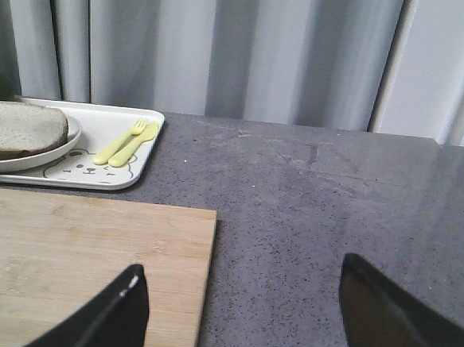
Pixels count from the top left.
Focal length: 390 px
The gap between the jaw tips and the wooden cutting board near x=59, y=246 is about 0.324m.
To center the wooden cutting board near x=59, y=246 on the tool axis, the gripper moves 0.180m left and 0.124m down.
